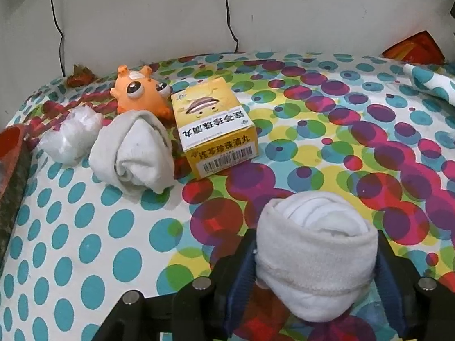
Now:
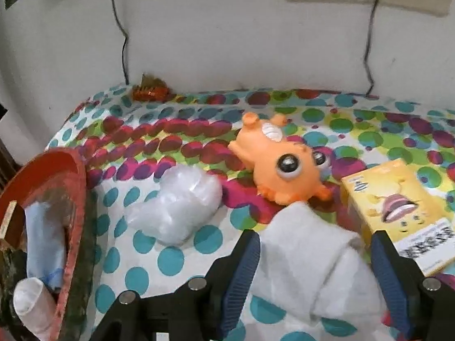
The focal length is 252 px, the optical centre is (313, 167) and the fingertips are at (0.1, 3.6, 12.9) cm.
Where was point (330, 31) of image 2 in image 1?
[198, 5]
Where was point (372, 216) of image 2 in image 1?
[179, 112]
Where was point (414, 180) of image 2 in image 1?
[226, 88]
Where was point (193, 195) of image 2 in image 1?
[82, 124]
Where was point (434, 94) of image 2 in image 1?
[295, 41]
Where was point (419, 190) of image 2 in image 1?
[227, 92]
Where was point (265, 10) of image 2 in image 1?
out of view
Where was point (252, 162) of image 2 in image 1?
[119, 96]
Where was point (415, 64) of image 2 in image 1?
[270, 17]
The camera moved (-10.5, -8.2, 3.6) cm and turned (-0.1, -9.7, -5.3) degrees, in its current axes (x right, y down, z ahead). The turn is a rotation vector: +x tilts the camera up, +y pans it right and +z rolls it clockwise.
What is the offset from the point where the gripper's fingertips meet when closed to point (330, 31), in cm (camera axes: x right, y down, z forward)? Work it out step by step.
Match in image 1: (198, 5)
Lens distortion: too large to triangulate
Estimated depth ≈ 24.2 cm
Right of the camera ≈ 1.8 cm
Down from the camera ≈ -14.6 cm
From the fingertips = (right, down, depth) − fingertips = (1.8, -14.6, 24.2) − (0.1, 3.6, 12.9) = (1.7, -18.2, 11.3) cm
Between the fingers? no
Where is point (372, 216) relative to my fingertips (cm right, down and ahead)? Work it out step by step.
Match in image 1: (179, 112)
Lens distortion: too large to triangulate
Estimated depth ≈ 15.1 cm
Right of the camera = (x − centre x) × depth ÷ focal length = (372 − 313) × 15.1 ÷ 252 = 3.5 cm
Down from the camera = (y − centre y) × depth ÷ focal length = (216 − 167) × 15.1 ÷ 252 = 2.9 cm
From the fingertips = (right, down, depth) − fingertips = (3.5, 2.9, 15.1) − (0.1, 3.6, 12.9) = (3.4, -0.7, 2.2) cm
Between the fingers? no
